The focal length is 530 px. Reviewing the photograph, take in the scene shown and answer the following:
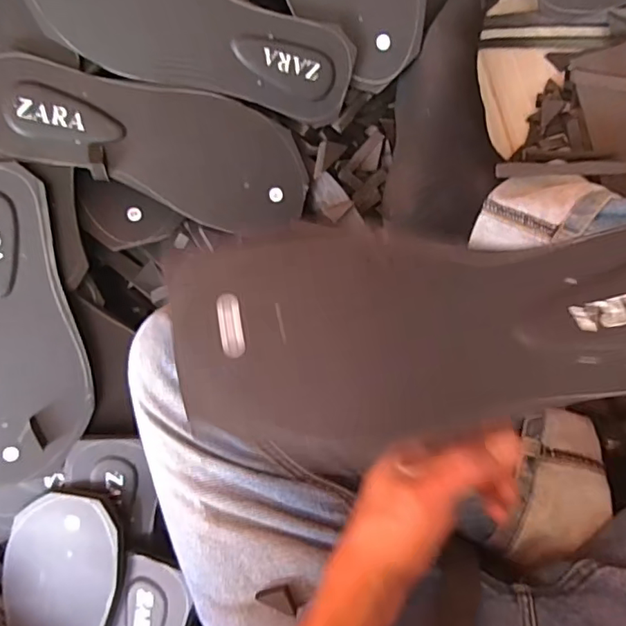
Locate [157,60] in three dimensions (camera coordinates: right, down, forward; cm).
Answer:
(-12.0, -19.6, 41.3)

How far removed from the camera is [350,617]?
0.290m

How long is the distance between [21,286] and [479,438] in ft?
1.168

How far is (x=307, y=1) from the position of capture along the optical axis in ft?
1.356

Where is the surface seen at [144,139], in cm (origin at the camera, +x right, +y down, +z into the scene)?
(-13.0, -13.6, 41.9)

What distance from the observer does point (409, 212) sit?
0.433 meters

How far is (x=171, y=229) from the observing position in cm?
46.7

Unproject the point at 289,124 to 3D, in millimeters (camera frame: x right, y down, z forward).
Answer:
(-19, -157, 439)

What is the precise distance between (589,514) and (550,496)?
30 mm

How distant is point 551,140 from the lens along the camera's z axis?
458mm

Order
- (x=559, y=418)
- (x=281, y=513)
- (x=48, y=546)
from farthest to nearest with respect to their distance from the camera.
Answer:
1. (x=48, y=546)
2. (x=559, y=418)
3. (x=281, y=513)

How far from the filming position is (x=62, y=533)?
1.514 feet

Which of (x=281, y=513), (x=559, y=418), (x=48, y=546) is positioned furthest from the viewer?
(x=48, y=546)

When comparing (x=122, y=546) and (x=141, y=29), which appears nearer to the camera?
(x=141, y=29)

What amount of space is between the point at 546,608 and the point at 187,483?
0.252 metres

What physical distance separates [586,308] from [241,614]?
30.1 centimetres

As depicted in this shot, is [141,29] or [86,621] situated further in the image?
[86,621]

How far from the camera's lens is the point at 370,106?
470 millimetres

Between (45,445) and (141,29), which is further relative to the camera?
(45,445)

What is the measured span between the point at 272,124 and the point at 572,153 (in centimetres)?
26.2

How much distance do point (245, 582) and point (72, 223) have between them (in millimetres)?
296

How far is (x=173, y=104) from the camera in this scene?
1.366 feet

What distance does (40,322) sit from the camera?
1.434 feet
